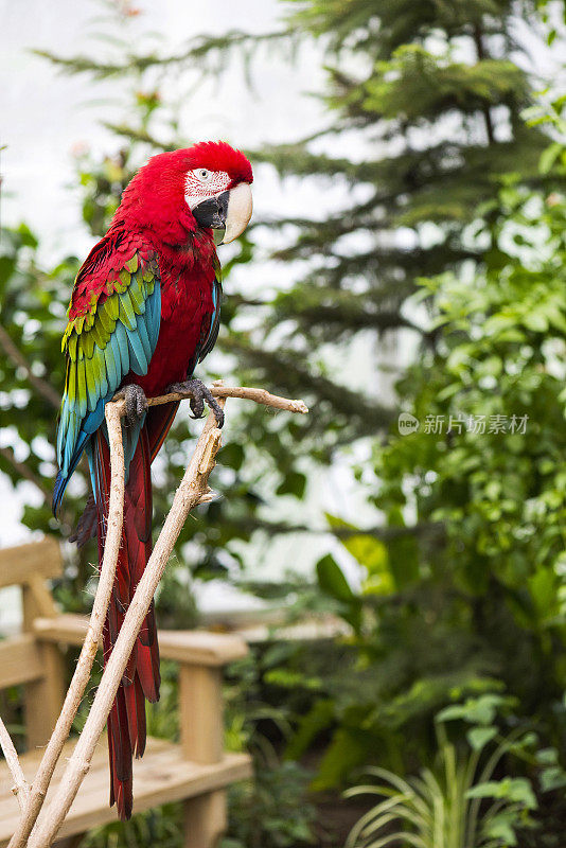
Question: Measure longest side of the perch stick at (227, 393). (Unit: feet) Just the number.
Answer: 0.8

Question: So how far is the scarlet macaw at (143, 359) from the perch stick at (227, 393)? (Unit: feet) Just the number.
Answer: 0.4

